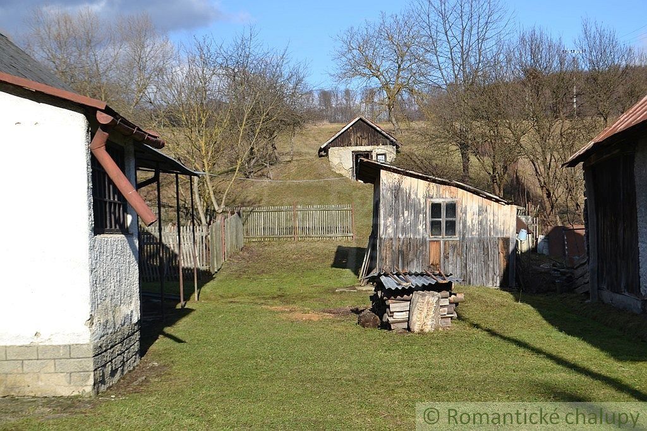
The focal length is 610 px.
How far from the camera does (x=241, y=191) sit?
3950cm

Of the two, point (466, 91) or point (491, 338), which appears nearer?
point (491, 338)

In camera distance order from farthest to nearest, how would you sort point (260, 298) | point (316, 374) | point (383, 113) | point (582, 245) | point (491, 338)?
point (383, 113) → point (582, 245) → point (260, 298) → point (491, 338) → point (316, 374)

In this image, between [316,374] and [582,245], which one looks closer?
[316,374]

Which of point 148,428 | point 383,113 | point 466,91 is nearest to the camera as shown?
point 148,428

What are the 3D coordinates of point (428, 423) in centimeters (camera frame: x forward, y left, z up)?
(617, -106, -211)

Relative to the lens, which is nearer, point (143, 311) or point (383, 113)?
point (143, 311)

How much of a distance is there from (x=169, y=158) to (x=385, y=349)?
5.33 meters

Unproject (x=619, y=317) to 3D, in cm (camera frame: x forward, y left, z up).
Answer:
(1162, -567, -195)

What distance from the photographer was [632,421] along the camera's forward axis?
5.96 meters

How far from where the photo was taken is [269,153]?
42750 mm

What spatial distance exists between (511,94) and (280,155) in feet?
73.1

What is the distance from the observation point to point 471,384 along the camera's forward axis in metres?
7.62

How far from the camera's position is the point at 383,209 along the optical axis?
1762cm

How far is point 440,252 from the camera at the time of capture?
17875 millimetres

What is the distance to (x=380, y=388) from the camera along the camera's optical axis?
761 centimetres

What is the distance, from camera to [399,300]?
1164cm

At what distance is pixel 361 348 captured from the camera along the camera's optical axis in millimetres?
10148

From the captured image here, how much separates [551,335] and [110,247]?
7663 millimetres

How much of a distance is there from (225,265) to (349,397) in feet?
55.6

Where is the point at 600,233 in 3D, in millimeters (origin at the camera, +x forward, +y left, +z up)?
(13734, -6271, -400)

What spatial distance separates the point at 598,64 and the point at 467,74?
8.73 metres

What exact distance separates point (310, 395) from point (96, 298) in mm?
2912
